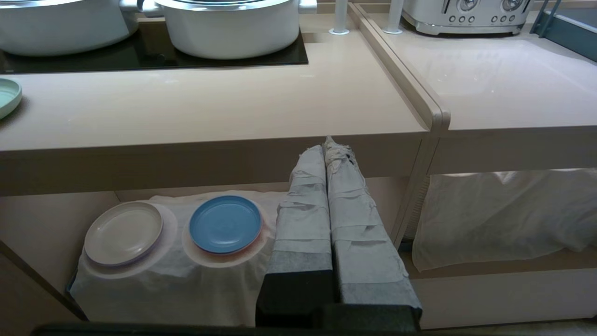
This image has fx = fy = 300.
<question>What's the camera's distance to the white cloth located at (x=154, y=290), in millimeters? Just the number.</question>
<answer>748</answer>
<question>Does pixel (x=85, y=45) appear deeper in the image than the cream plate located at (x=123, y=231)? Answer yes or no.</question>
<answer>No</answer>
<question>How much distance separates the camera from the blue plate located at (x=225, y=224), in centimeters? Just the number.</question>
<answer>85.1</answer>
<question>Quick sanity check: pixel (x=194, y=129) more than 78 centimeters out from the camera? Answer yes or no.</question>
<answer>No</answer>
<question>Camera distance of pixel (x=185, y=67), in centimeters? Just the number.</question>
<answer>65.2</answer>
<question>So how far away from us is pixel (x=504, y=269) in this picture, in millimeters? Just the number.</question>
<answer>835</answer>
